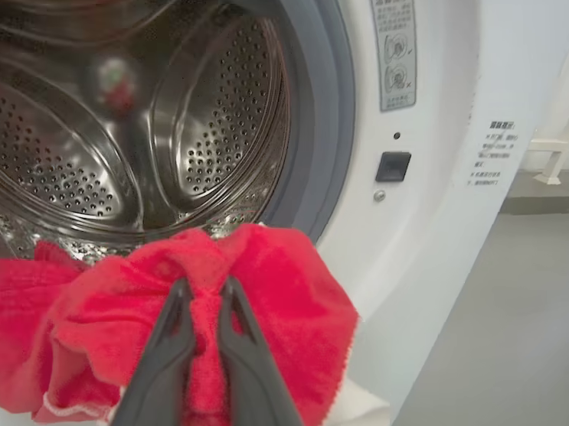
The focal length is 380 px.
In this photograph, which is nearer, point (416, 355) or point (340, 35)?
point (340, 35)

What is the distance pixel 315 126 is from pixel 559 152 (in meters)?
1.728

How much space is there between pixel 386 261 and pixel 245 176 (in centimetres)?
34.4

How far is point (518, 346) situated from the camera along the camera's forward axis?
836mm

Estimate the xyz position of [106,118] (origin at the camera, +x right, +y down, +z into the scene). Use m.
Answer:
(-0.253, -0.136, 0.513)

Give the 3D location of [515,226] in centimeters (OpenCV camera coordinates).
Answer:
(77.6, 5.2, 140.4)

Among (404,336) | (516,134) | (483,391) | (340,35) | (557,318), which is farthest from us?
(557,318)

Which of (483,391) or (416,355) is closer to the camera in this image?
(416,355)

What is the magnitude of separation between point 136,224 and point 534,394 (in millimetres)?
777

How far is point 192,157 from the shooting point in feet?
1.900

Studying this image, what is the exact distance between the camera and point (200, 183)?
60.1cm

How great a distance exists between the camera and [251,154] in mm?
595

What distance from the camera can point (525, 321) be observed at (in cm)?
92.4

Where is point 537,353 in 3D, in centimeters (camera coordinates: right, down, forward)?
(51.9, 29.3, 82.9)

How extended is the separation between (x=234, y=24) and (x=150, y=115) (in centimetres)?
16.6

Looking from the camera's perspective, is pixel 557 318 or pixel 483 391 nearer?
pixel 483 391

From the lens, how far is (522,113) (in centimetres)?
27.5

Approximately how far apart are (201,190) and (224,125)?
110mm

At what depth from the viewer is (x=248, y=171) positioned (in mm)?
606

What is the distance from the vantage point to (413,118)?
269mm

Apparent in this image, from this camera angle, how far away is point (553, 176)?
1.637m

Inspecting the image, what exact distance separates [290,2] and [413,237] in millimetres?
186

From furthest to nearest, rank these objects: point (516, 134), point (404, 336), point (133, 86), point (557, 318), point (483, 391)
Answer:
point (557, 318)
point (483, 391)
point (133, 86)
point (404, 336)
point (516, 134)
